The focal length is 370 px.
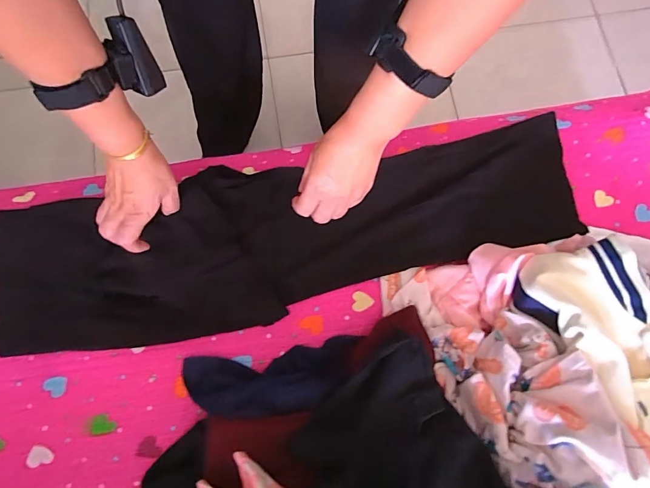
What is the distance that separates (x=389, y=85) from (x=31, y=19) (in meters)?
0.289

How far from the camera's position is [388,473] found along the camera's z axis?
39.7 cm

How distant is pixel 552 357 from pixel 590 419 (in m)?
0.071

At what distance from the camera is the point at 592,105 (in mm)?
656

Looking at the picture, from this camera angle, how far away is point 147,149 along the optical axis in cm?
41.9

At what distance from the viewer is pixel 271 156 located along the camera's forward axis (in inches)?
25.32

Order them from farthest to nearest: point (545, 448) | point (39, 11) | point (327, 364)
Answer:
point (327, 364)
point (545, 448)
point (39, 11)

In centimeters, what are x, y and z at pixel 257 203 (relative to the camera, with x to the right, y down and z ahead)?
(-10.3, -6.3, 56.6)

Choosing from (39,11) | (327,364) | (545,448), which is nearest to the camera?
(39,11)

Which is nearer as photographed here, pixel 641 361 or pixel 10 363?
pixel 641 361

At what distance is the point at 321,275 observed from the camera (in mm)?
538

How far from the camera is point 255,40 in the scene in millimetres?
738

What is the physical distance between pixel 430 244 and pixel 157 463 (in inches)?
19.78

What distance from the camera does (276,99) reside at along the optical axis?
3.484ft

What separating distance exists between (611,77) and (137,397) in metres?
1.458

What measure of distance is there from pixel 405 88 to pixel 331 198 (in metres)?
0.145

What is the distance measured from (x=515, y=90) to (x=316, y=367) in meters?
1.151

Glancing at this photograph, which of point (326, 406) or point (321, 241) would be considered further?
point (321, 241)

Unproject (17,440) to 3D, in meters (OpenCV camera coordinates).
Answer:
(-0.429, 0.274, 0.518)

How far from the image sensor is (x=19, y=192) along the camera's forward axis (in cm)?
62.7

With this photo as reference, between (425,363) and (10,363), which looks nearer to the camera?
(425,363)

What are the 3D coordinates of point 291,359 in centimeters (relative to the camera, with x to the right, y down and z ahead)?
(-4.8, 16.6, 53.3)

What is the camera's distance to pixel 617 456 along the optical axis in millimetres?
344
